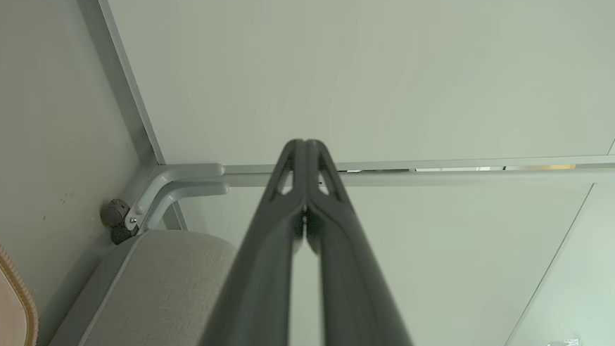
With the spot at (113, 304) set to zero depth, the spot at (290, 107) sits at 18 cm.
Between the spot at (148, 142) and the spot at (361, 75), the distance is 61 cm.
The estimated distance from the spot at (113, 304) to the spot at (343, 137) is 58 cm.
